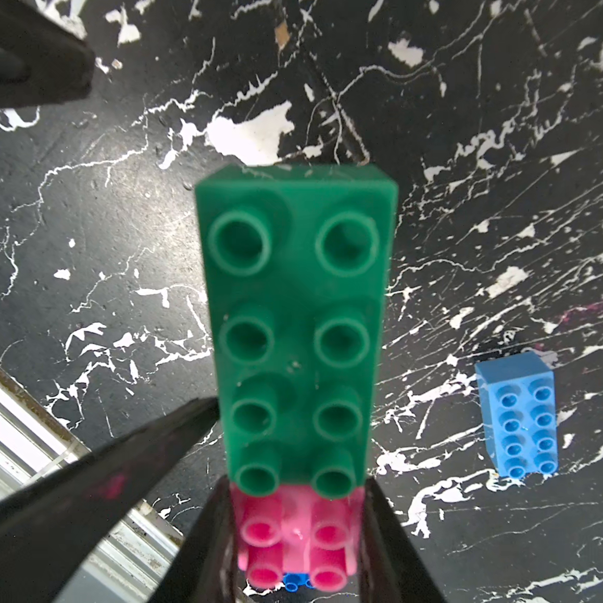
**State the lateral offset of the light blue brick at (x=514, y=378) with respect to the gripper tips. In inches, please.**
right: 4.3

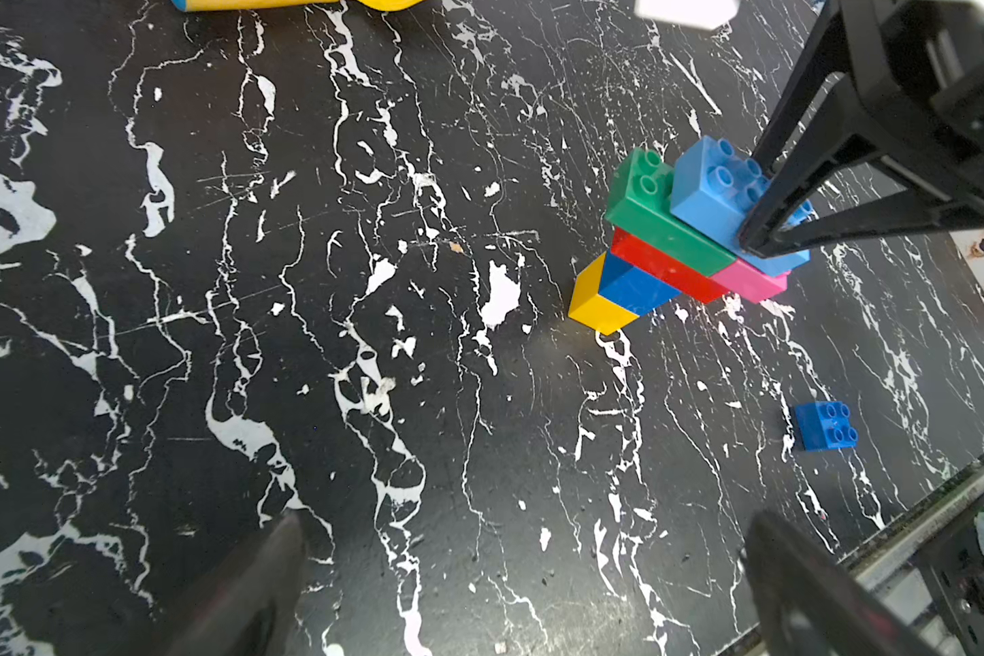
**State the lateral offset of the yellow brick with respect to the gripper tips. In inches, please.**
right: 1.7

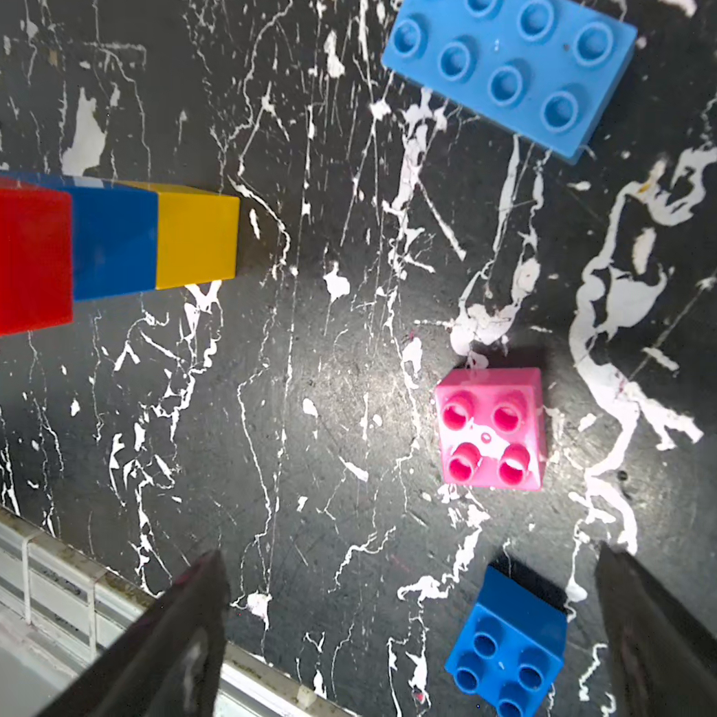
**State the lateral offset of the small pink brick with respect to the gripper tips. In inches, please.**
right: 0.8

